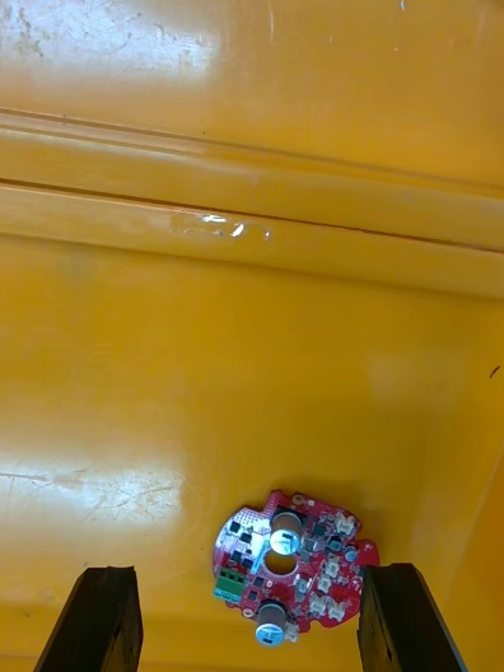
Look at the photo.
Question: Using depth, how far is the round red circuit board at [294, 564] from the spot at [84, 494] (millimetres)? Roughly is fine. Say it as you would aloud.
Answer: One hundred nineteen millimetres.

Question: If you measured from the camera, would the spot at [242, 233] or the round red circuit board at [294, 564] be closer?
Answer: The spot at [242, 233].

Question: How far is the spot at [84, 494] from where the picture was taken (millimetres)? Roughly is fine. Say it as you would aloud.
Answer: Two hundred sixty-one millimetres.

Question: Which is farther from the spot the photo was taken from, the spot at [419, 512] or the spot at [120, 260]?
Answer: The spot at [419, 512].

Question: Compared with the spot at [223, 201], is the spot at [103, 42] closer to the camera? (yes/no)
Answer: No.

Question: For this image, determine the depth of the spot at [387, 164]. In millimetres, please. Roughly is fine. Say it as you would aloud.
Answer: Two hundred thirteen millimetres.

